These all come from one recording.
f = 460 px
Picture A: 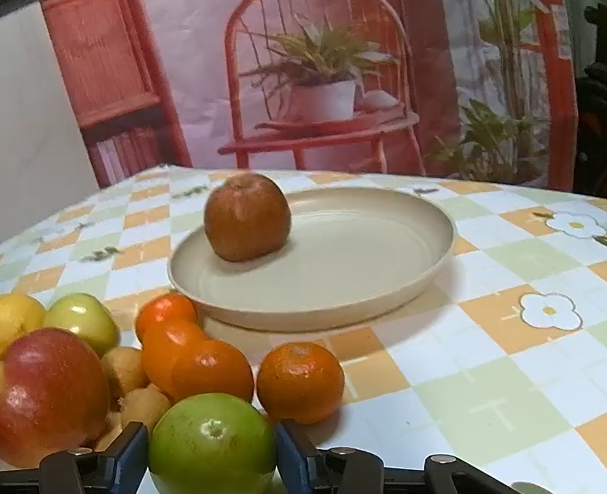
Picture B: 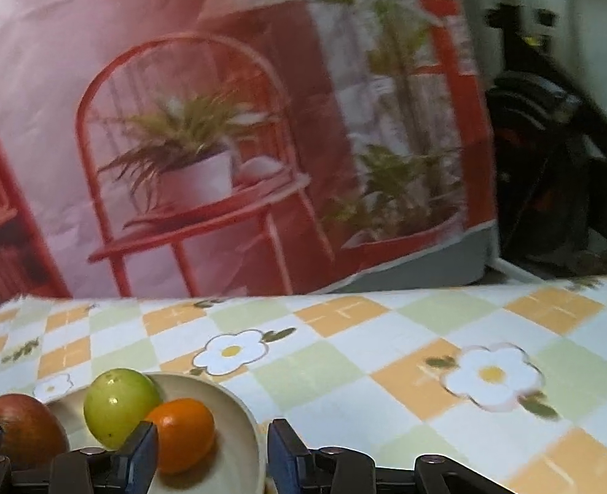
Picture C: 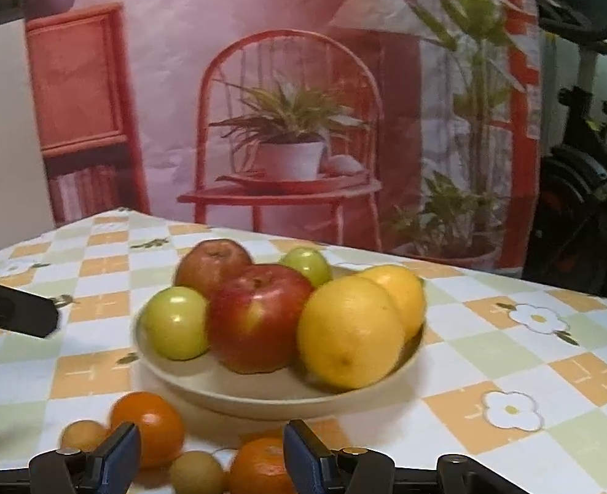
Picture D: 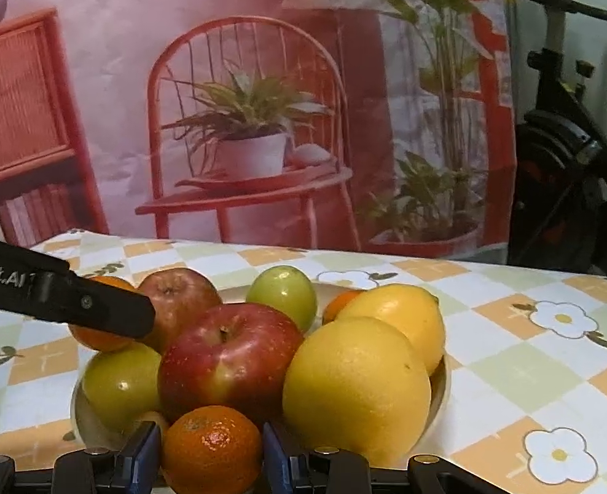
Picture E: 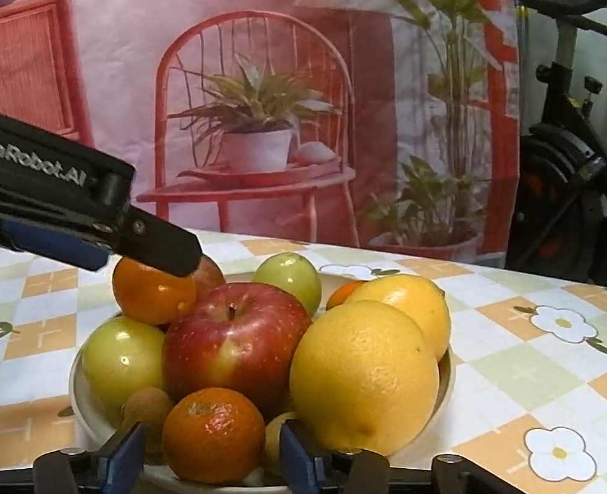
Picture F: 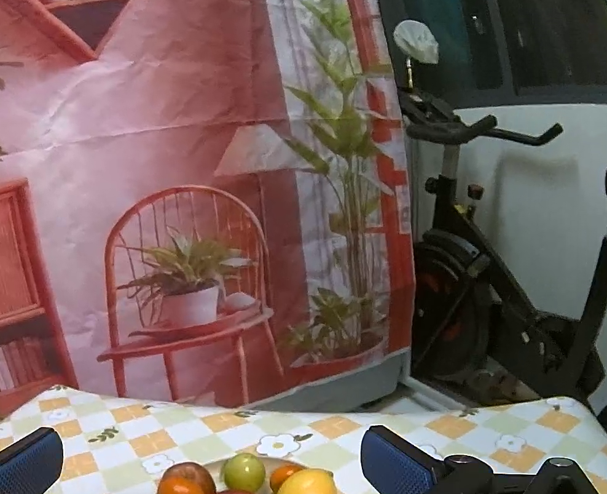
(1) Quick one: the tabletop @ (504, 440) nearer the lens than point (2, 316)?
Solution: yes
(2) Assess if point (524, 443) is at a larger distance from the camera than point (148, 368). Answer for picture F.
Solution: no
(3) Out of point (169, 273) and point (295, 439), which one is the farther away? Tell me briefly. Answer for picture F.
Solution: Point (169, 273), by depth.
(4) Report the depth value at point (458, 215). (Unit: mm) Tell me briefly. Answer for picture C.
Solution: About 1154 millimeters.
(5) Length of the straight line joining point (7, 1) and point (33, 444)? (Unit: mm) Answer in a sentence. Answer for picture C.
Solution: It's about 1406 millimeters.
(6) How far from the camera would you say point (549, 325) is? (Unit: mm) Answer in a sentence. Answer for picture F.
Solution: That's 1042 millimeters.
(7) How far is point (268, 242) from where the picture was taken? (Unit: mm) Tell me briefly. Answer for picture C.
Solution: Maybe 543 millimeters.
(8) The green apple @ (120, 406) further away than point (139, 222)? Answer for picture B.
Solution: no
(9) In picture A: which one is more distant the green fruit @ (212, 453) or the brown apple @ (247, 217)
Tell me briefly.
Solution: the brown apple
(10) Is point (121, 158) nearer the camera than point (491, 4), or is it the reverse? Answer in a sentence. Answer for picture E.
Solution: Point (121, 158) is closer.
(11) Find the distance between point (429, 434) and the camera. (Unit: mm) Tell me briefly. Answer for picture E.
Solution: 199 millimeters.
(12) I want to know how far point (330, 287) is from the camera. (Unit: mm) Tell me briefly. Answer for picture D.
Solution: Somewhere near 307 millimeters.
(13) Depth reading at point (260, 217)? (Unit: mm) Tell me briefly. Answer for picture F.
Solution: About 1147 millimeters.
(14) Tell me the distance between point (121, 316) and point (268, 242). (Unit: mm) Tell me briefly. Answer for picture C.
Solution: 226 millimeters or so.
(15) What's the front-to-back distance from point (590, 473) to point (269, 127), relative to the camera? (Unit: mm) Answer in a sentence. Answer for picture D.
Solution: The gap is 746 millimeters.
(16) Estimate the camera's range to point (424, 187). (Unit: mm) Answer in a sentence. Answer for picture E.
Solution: Point (424, 187) sits about 1080 millimeters away.
